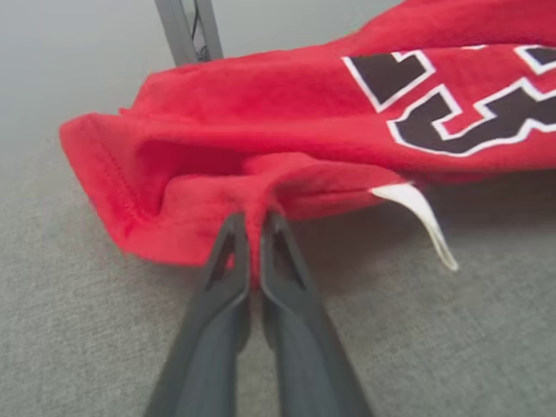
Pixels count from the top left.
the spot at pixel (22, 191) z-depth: 24.7 cm.
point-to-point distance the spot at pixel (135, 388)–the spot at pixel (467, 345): 11.2 cm.
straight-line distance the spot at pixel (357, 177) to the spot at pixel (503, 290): 6.7 cm.
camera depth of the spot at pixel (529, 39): 18.6 cm.
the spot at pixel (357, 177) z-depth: 13.6 cm.
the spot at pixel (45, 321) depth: 17.0 cm.
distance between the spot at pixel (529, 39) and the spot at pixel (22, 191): 28.1 cm.
